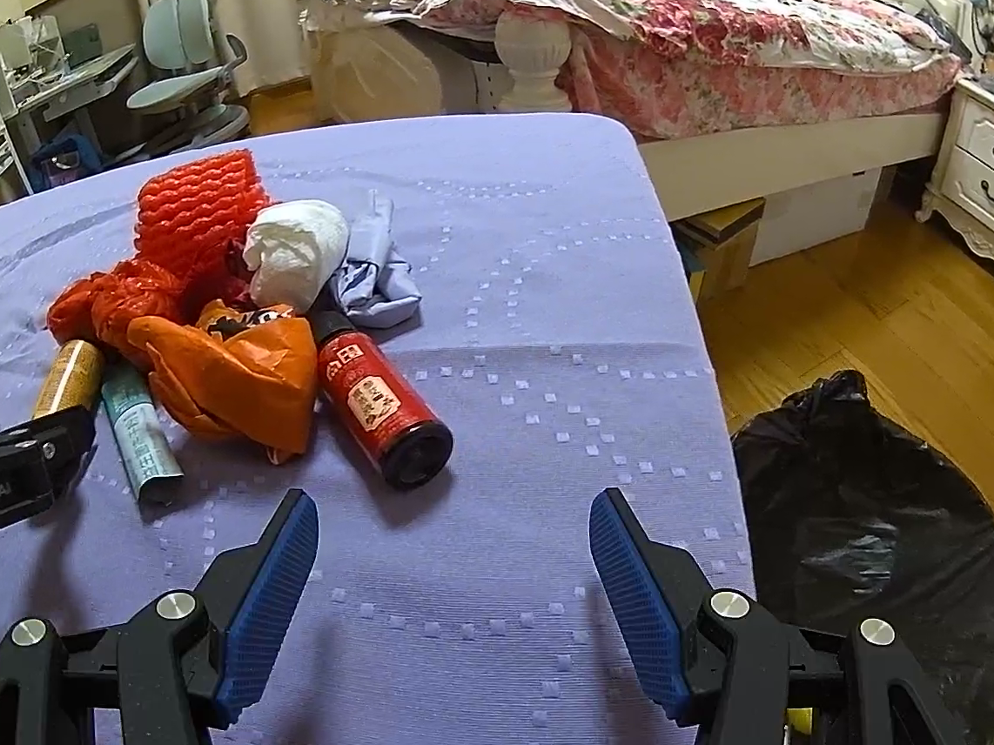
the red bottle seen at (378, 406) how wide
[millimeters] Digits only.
22
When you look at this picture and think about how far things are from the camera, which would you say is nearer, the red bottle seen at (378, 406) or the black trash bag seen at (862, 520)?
red bottle
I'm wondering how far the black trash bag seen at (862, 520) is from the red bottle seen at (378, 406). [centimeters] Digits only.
35.8
